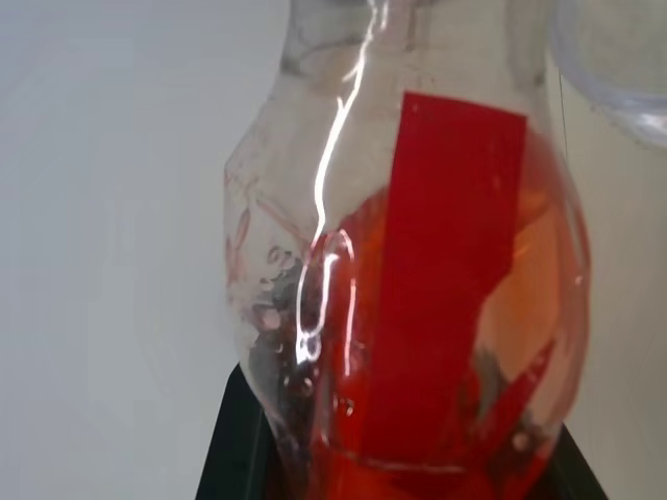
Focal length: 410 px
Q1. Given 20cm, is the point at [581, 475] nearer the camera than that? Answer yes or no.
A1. yes

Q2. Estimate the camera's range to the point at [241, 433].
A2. ~6.1cm

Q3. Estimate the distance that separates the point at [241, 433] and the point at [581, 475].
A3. ~5.9cm

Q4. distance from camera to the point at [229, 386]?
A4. ~6.7cm

